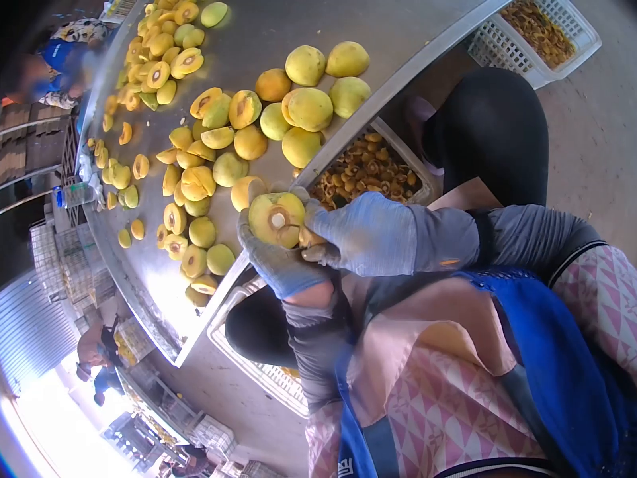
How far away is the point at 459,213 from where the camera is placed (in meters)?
0.232

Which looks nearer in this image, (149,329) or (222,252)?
(222,252)

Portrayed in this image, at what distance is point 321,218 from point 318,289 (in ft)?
0.281

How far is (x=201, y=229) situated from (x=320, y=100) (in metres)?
0.339

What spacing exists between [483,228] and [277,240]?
0.755ft

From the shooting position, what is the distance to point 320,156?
304 millimetres

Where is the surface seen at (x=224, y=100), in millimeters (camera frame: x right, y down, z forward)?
(-164, -232, 343)

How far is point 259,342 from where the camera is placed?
0.419 metres

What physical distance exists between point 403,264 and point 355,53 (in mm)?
292

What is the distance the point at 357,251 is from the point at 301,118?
0.194m

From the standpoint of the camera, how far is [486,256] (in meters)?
0.210

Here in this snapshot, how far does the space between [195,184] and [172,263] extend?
29.6 cm

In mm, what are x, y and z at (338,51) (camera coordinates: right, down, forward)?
(21, -265, 271)

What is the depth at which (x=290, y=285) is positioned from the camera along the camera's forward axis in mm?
265

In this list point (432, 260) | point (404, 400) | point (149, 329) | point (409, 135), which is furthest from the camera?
point (149, 329)

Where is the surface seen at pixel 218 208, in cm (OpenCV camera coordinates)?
(-20.3, -6.2, 46.5)

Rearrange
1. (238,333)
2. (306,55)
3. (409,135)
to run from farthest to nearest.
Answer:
(409,135) > (238,333) > (306,55)

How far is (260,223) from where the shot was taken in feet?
0.906

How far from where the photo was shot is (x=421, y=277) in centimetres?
33.0

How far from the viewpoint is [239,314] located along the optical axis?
0.452m

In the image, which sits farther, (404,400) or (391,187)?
(391,187)

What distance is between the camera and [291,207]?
0.903 feet
